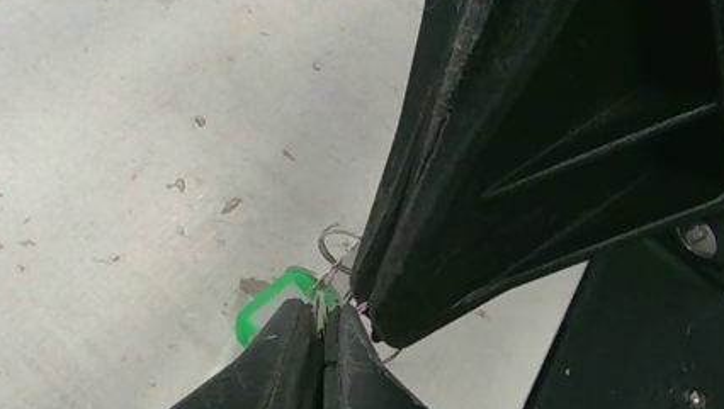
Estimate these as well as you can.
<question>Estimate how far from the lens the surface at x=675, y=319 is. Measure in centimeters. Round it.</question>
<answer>40</answer>
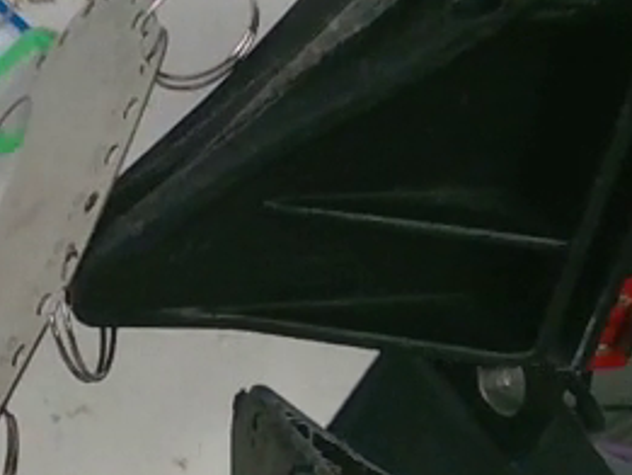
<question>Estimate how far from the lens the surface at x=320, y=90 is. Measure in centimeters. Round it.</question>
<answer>17</answer>
